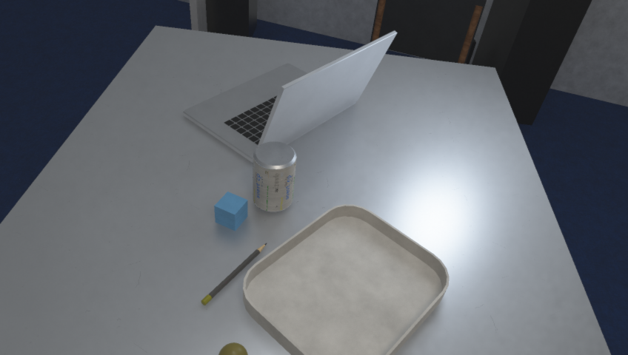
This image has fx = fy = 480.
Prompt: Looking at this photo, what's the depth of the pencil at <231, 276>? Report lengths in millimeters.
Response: 749mm

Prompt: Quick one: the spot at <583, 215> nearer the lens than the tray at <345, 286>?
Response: No

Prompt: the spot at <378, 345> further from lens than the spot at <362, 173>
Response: No

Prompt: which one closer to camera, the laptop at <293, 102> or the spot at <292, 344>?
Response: The spot at <292, 344>

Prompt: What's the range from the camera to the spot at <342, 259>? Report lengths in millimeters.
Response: 801mm

